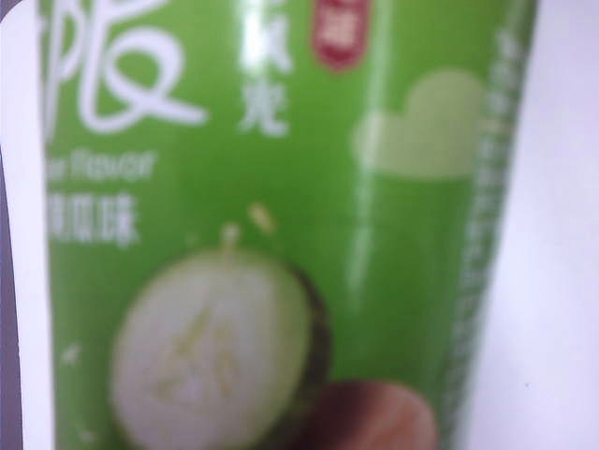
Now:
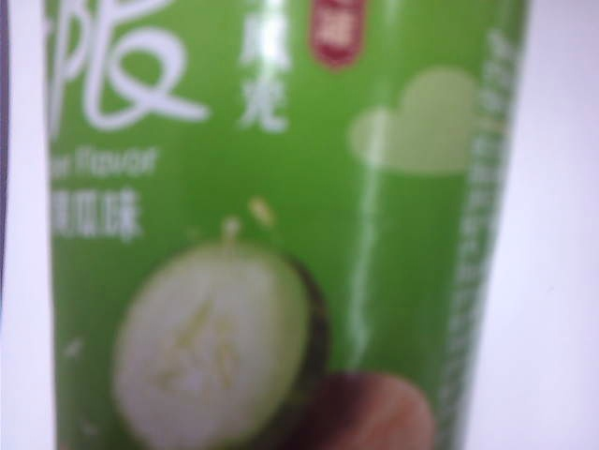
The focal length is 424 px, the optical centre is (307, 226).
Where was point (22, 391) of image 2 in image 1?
out of view
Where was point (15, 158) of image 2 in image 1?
[22, 325]
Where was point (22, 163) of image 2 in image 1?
[29, 328]
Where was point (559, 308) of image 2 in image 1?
[539, 403]
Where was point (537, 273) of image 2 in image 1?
[510, 369]
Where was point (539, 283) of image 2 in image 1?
[514, 380]
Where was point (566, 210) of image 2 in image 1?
[524, 302]
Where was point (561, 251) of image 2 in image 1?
[528, 344]
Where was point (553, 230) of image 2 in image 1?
[516, 323]
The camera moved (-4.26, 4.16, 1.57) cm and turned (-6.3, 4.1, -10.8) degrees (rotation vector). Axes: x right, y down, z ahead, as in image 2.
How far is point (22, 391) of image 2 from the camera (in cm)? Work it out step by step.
In image 1: out of view, so can't triangulate
Depth by eye: about 26.6 cm
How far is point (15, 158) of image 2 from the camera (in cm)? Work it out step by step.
In image 1: (22, 325)
Lens distortion: small
Without the rotation = (22, 325) rotated by (6.3, -4.1, 10.8) degrees = (-30, 221)
Shift in y = 221 - 158 = 63 px
Pixels from centre = 221 - 226 = -5 px
Depth = (focal length * move down - pixels from centre * move ahead) / shift = (424 * 4.16 - (-5) * 1.57) / 63 = (1763.84 - (-7.85)) / 63 = 1771.69 / 63 = 28.1 cm
